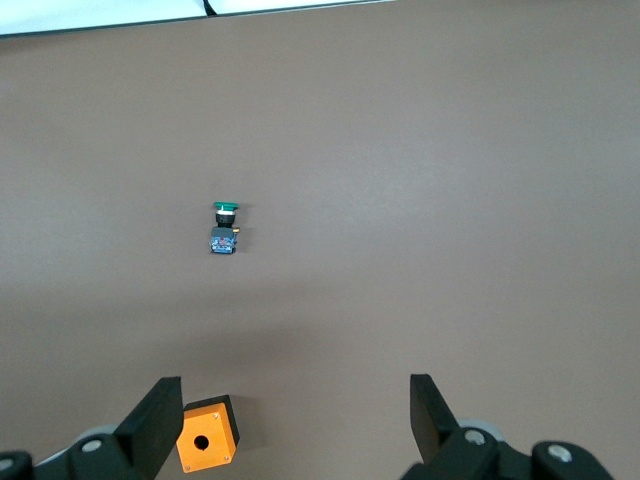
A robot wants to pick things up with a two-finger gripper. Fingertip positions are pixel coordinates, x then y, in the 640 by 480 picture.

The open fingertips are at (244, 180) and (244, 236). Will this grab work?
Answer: No

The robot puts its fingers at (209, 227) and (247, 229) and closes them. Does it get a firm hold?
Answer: Yes

